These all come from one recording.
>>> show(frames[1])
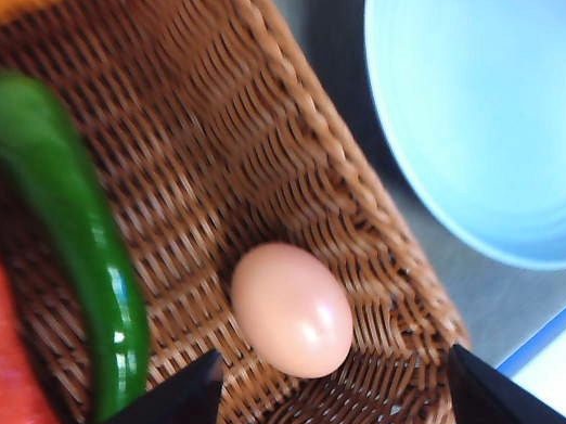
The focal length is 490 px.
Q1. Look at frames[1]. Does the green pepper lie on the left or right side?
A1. left

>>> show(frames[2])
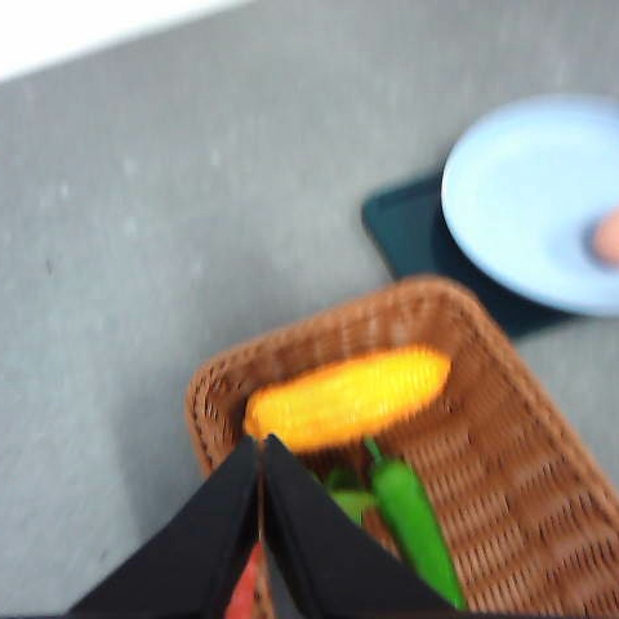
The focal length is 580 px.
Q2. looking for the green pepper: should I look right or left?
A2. right

